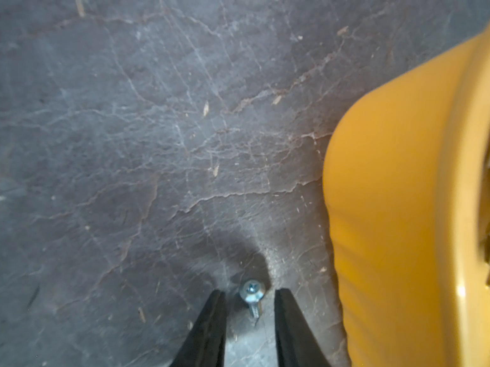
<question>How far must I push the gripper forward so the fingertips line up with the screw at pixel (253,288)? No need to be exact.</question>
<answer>~5 mm</answer>
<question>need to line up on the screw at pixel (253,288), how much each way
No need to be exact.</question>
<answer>right: 4 mm, up: 3 mm</answer>
